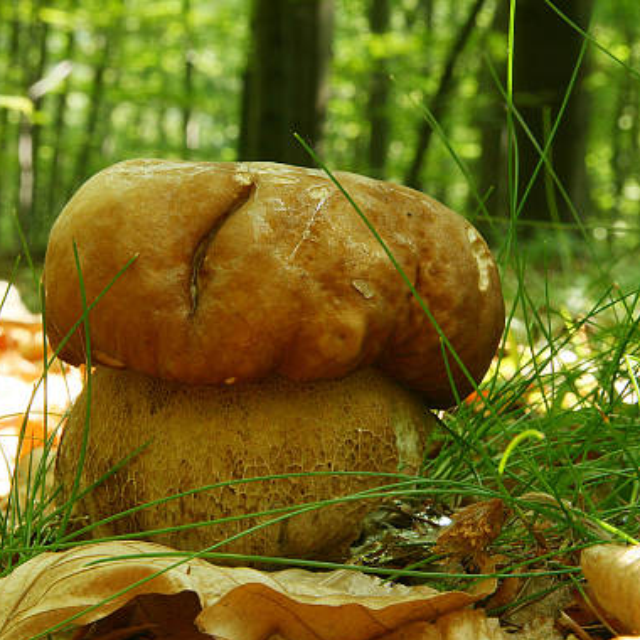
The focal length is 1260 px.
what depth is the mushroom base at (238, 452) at 299 mm
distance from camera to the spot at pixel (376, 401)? 318 mm
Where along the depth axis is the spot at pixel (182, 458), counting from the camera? 301 mm
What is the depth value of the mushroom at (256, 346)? 288 mm
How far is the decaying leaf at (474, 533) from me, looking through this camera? 270 mm
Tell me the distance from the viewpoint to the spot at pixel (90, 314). 295 mm
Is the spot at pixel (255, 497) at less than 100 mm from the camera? No
